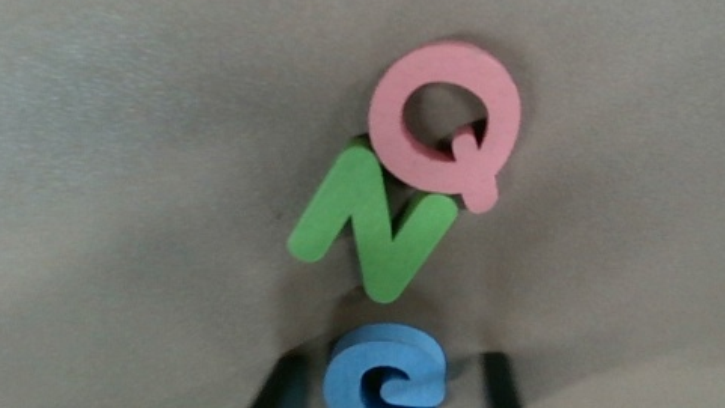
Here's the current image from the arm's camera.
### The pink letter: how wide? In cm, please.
roughly 3.3 cm

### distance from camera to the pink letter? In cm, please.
roughly 13.2 cm

